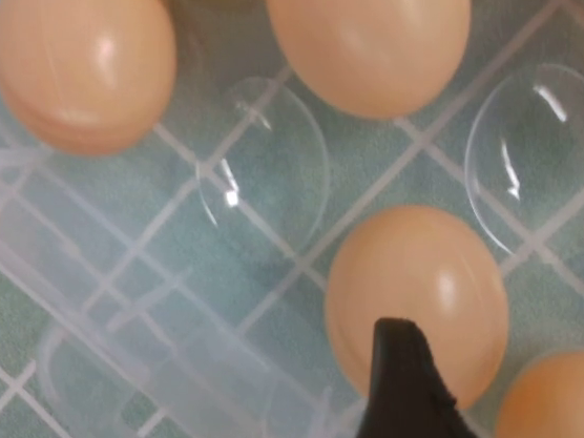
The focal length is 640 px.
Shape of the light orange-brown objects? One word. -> Oval
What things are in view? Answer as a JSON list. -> ["eggs", "clear plastic tray", "tiled surface", "black gripper finger"]
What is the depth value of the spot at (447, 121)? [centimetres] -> About 16.9 cm from the camera.
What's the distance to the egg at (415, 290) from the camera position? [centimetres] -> The camera is 13.9 cm from the egg at (415, 290).
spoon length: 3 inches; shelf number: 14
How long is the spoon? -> 3 inches
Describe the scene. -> Several light orange-brown eggs sit among clear plastic that looks like an egg tray, with some spaces left empty. Below is a greenish surface with pale grid lines, like tiles. A black gripper finger reaches in from the bottom edge.
